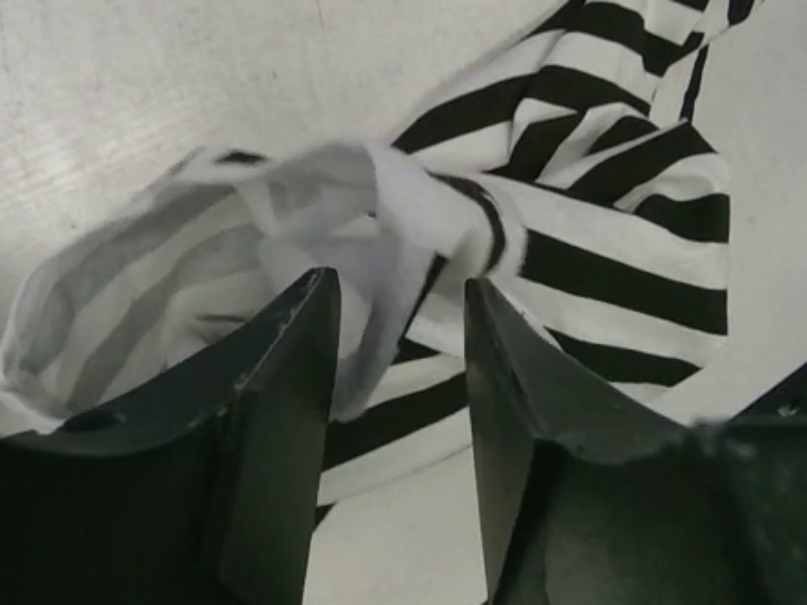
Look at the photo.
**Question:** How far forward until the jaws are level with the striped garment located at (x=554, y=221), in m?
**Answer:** About 0.090 m along the axis.

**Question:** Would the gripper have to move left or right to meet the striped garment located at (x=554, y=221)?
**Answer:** right

